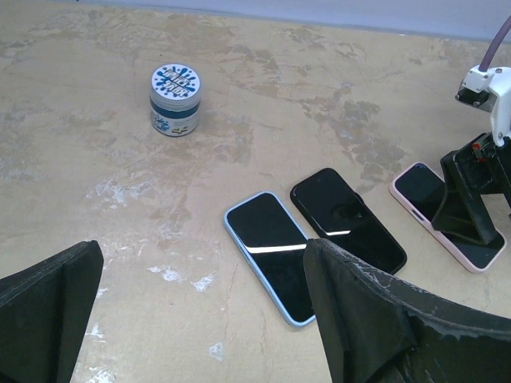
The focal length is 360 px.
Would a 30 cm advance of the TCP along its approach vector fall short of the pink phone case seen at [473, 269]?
No.
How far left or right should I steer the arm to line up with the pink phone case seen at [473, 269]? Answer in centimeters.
right by 31.4
